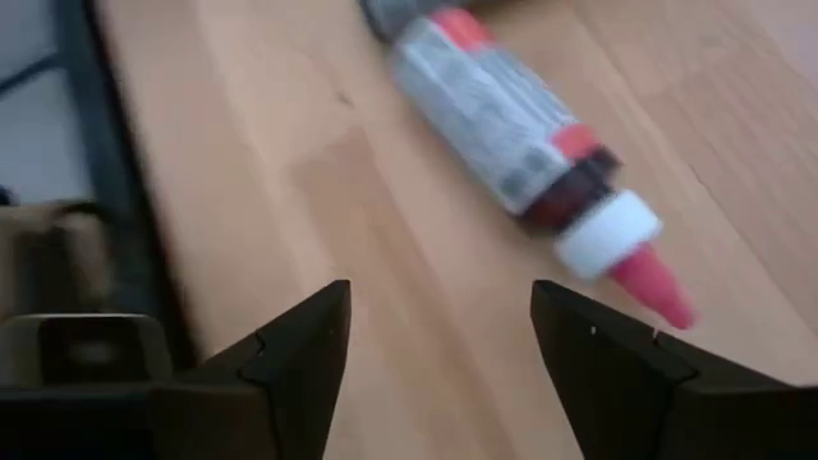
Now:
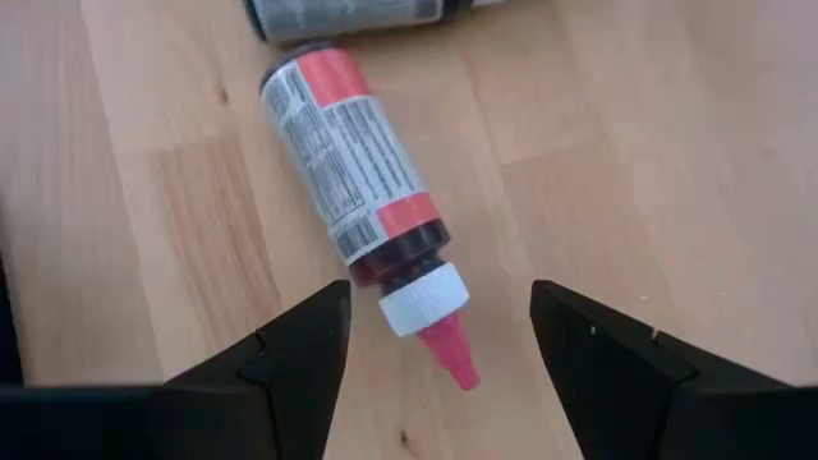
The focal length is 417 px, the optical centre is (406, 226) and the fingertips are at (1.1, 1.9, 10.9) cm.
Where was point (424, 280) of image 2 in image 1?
[604, 211]
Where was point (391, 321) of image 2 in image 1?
[571, 264]
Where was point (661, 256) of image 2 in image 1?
out of view
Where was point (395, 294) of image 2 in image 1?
[573, 233]
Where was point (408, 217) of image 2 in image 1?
[577, 142]
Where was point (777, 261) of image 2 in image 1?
out of view
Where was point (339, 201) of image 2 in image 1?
[501, 138]
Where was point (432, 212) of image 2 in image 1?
[597, 139]
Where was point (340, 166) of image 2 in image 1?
[497, 103]
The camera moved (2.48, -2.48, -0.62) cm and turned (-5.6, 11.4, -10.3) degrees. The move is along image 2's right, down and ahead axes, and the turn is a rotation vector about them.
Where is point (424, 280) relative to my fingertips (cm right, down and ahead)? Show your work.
Same point in image 1: (604, 211)
Lens distortion: small
Without the rotation = (604, 211) rotated by (5.6, -11.4, 10.3) degrees = (514, 199)
Parallax in x = 514 − 424 = 90 px
Pixels from centre = 514 − 406 = 108 px
Depth = (focal length × move right − pixels from centre × move ahead) ÷ parallax = (417 × 2.48 − 108 × (-0.62)) ÷ 90 = (1034.16 − (-66.96)) ÷ 90 = 1101.12 ÷ 90 = 12.2 cm
Right of the camera = (x − centre x) × depth ÷ focal length = (424 − 406) × 12.2 ÷ 417 = 0.5 cm
Down from the camera = (y − centre y) × depth ÷ focal length = (280 − 226) × 12.2 ÷ 417 = 1.6 cm
Offset = (right, down, depth) − fingertips = (0.5, 1.6, 12.2) − (1.1, 1.9, 10.9) = (-0.6, -0.3, 1.3) cm
Between the fingers? maybe
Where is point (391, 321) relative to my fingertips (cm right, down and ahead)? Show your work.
Same point in image 1: (571, 264)
Lens distortion: small
Without the rotation = (571, 264) rotated by (5.6, -11.4, 10.3) degrees = (475, 242)
Parallax in x = 475 − 391 = 84 px
Pixels from centre = 475 − 406 = 69 px
Depth = (focal length × move right − pixels from centre × move ahead) ÷ parallax = (417 × 2.48 − 69 × (-0.62)) ÷ 84 = (1034.16 − (-42.78)) ÷ 84 = 1076.94 ÷ 84 = 12.8 cm
Right of the camera = (x − centre x) × depth ÷ focal length = (391 − 406) × 12.8 ÷ 417 = -0.5 cm
Down from the camera = (y − centre y) × depth ÷ focal length = (321 − 226) × 12.8 ÷ 417 = 2.9 cm
Offset = (right, down, depth) − fingertips = (-0.5, 2.9, 12.8) − (1.1, 1.9, 10.9) = (-1.6, 1.0, 1.9) cm
Between the fingers? maybe
